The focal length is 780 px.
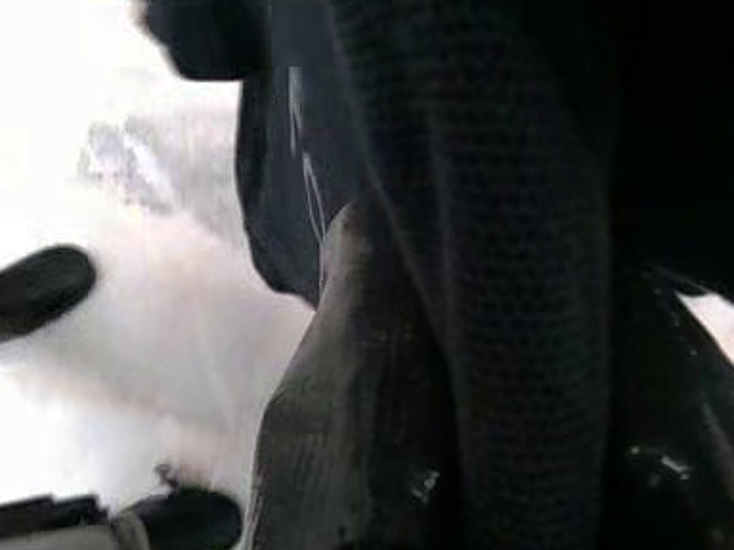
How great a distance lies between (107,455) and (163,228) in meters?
0.222

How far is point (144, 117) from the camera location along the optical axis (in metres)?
0.802

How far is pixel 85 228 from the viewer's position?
764 mm

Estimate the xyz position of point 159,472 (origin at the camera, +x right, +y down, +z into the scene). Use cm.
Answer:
(-18.6, 17.9, 70.3)

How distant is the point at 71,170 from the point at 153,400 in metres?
0.251

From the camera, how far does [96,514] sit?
16.70 inches

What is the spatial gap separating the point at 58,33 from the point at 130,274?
286 mm

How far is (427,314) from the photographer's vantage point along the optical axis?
65mm

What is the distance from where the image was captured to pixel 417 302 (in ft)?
0.218

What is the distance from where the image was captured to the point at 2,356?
725mm

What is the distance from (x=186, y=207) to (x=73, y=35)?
0.236 m

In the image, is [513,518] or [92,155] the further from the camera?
[92,155]

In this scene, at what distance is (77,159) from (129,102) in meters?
0.080

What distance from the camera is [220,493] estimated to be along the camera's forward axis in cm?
69.6

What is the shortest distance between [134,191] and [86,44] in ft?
0.593

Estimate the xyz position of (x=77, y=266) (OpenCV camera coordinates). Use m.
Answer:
(-0.275, -0.009, 0.741)

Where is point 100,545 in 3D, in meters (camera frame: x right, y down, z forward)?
(-0.136, 0.138, 0.398)

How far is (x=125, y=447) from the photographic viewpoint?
0.704 m

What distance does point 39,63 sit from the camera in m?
0.815
